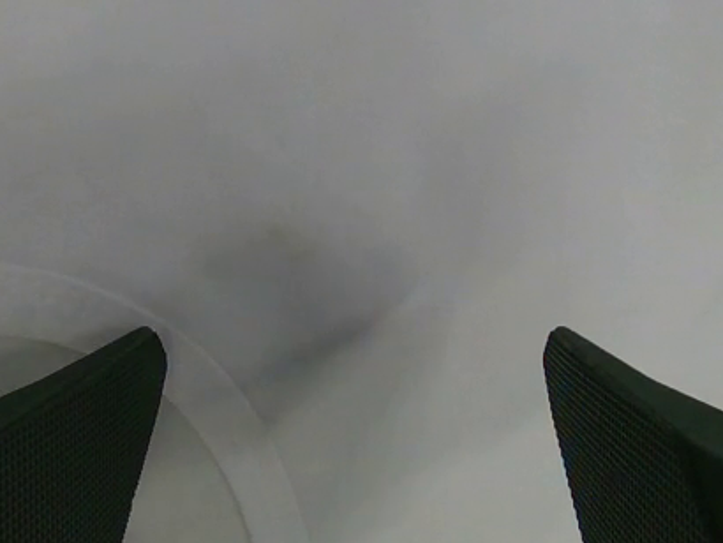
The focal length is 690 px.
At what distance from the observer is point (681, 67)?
18.6cm

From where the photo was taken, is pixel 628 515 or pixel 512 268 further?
pixel 512 268

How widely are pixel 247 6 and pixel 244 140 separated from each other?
0.028 meters

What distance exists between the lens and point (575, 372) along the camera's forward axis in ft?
0.414

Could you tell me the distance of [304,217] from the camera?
0.532 ft

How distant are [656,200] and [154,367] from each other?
0.473 feet

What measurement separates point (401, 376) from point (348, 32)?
8.8cm

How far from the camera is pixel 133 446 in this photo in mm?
133

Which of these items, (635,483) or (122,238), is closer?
(635,483)

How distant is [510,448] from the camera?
20.4 cm

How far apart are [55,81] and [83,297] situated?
0.045m

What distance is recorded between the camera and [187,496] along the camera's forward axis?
172 millimetres

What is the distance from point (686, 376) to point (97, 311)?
17.8cm

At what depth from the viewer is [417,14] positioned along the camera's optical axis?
15.8 cm

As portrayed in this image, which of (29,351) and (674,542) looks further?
(29,351)

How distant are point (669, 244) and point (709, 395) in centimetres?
6.0

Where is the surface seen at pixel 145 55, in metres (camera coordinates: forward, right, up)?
(0.141, -0.044, 0.044)

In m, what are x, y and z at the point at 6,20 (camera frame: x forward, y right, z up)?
(0.132, -0.068, 0.048)

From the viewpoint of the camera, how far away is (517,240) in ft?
0.602

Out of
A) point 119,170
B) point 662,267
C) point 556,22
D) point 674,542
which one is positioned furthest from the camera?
point 662,267

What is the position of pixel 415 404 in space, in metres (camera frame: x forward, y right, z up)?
(0.187, 0.015, -0.036)

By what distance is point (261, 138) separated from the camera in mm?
154

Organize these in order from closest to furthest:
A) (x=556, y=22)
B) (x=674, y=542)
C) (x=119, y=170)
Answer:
(x=674, y=542), (x=119, y=170), (x=556, y=22)
